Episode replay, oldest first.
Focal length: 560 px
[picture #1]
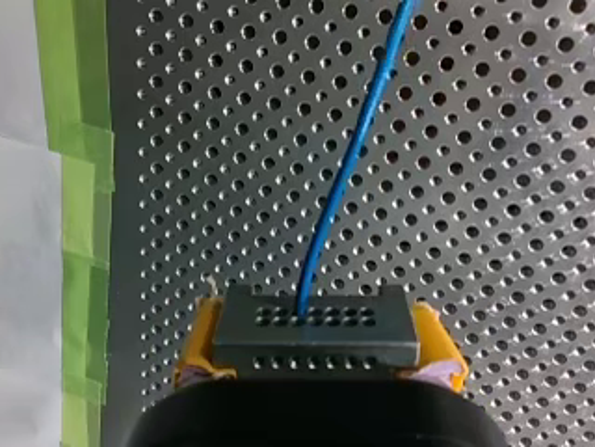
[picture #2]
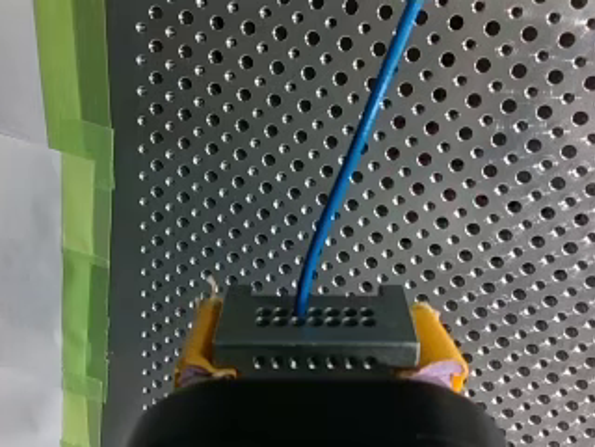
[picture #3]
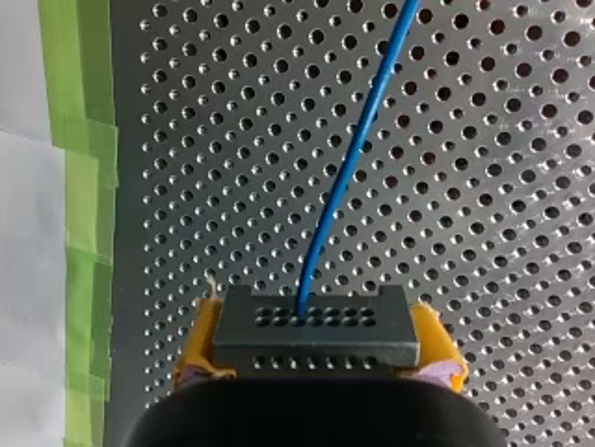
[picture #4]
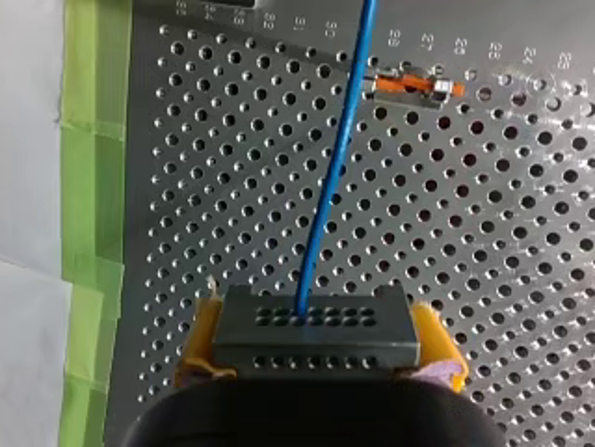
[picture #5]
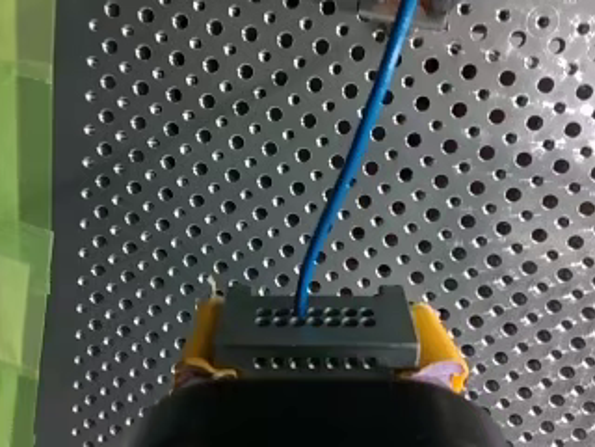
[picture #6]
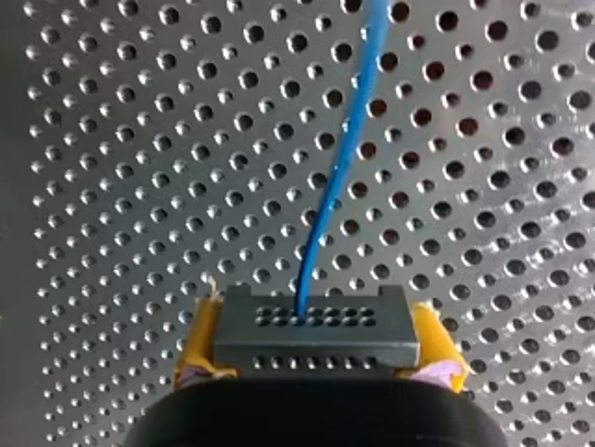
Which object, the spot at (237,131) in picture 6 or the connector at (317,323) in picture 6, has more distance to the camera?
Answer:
The spot at (237,131) in picture 6.
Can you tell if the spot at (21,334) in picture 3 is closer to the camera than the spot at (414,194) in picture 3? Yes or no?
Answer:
No.
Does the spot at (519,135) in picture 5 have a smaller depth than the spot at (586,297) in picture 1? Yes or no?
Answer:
Yes.
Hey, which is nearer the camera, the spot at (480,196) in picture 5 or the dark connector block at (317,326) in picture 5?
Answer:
The dark connector block at (317,326) in picture 5.
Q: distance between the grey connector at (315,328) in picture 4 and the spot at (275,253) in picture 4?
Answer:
Roughly 0.28 m.
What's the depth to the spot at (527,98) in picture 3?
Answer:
Roughly 0.32 m.
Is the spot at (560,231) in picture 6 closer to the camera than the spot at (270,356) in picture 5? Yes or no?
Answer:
No.
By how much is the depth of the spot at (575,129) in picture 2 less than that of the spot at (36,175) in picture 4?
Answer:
0.10 m.
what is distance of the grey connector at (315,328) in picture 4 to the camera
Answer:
Roughly 0.11 m.
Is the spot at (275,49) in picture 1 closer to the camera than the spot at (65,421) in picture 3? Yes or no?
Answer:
Yes.
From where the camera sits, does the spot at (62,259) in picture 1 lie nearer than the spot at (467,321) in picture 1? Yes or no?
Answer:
No.
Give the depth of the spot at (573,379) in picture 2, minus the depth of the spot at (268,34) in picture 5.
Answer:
0.08 m.
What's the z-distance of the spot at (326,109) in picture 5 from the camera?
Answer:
Roughly 0.32 m.
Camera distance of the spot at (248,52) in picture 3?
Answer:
Roughly 0.35 m.
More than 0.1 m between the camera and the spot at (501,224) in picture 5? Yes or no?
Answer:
Yes.
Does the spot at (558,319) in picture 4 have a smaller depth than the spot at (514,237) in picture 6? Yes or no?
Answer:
No.
